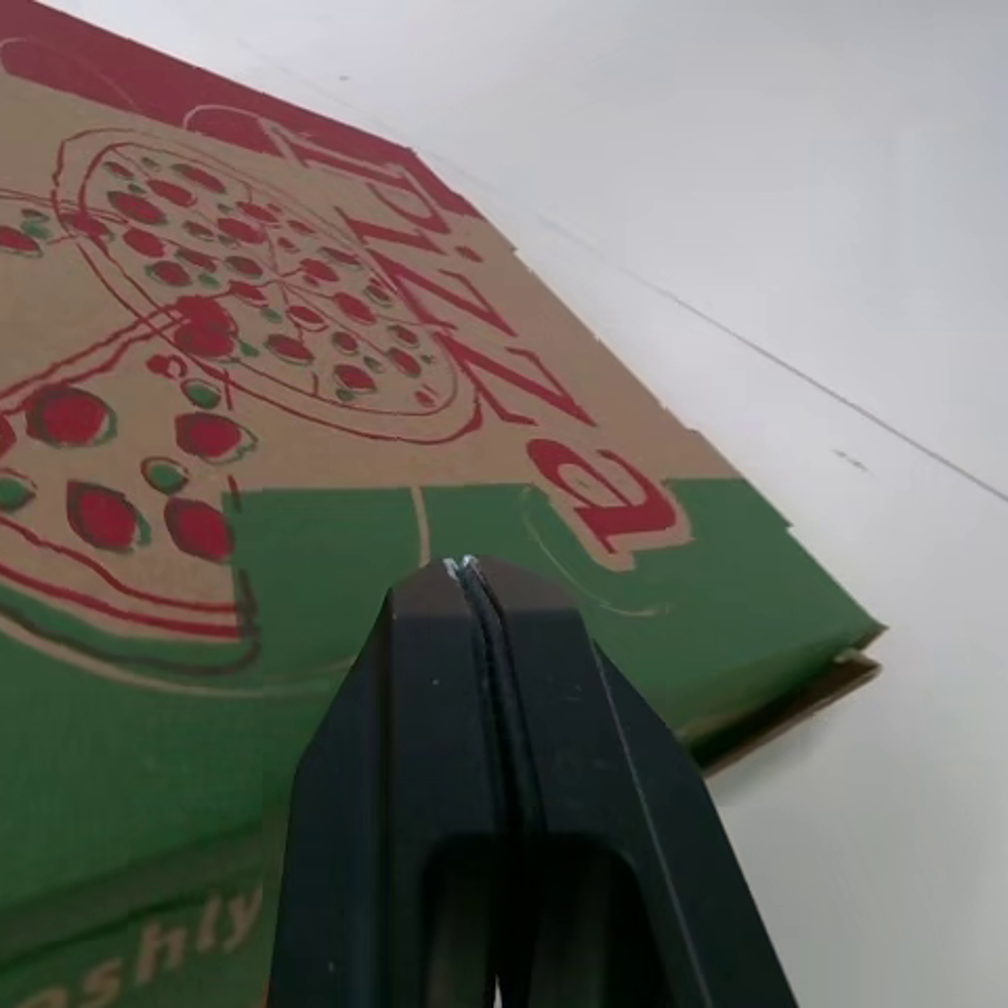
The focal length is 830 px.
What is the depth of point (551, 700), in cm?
6.8
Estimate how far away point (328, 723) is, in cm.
7.4
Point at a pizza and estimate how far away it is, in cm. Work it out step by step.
Pixel: (278, 309)
Endpoints: (59, 161), (465, 432)
Span in pixels = √((465 − 59)² + (432 − 161)²) = 488 px
Actual span ≈ 9.3 cm
Distance = focal length × actual span / span in pixels = 830 × 9.3 / 488 = 15.8 cm
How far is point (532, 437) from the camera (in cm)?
15.9
